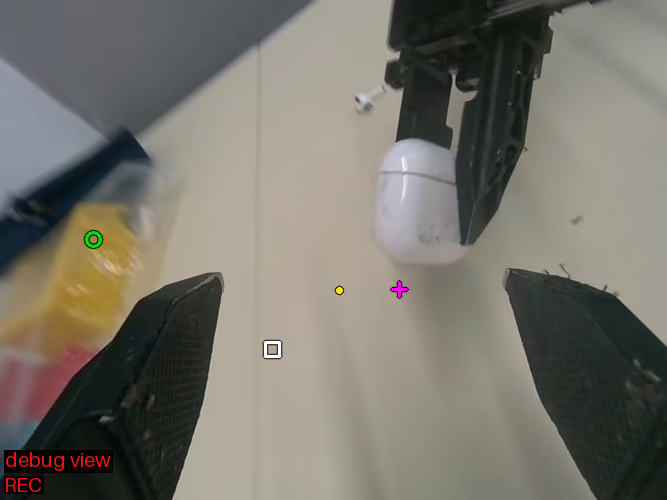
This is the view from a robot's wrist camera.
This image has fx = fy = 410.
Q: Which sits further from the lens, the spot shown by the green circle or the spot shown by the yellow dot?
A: spot shown by the green circle
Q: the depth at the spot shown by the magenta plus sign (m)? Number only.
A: 0.248
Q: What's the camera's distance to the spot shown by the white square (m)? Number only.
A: 0.284
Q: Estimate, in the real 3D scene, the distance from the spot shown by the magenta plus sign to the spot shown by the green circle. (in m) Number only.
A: 0.371
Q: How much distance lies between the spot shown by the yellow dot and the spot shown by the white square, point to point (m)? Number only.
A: 0.063
